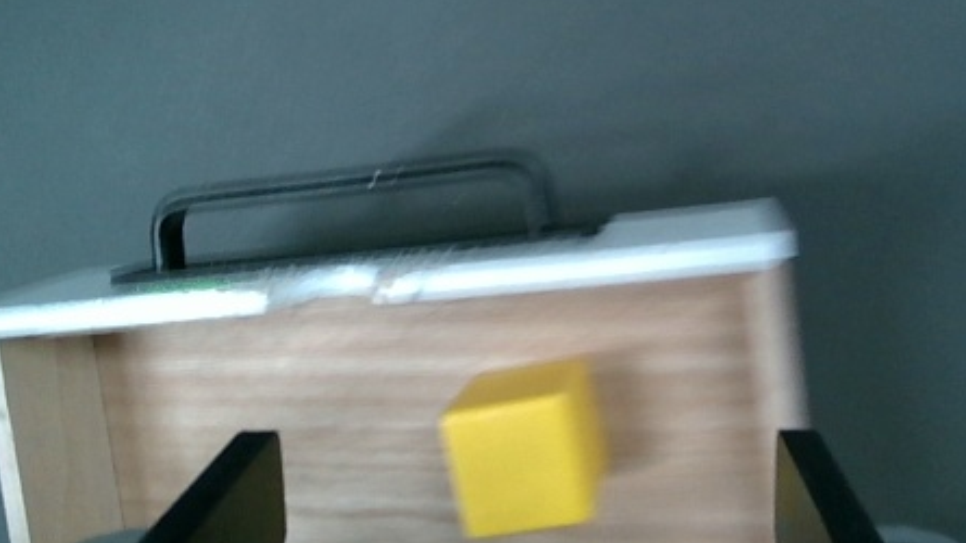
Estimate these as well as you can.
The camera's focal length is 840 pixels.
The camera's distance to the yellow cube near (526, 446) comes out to 0.35 m.
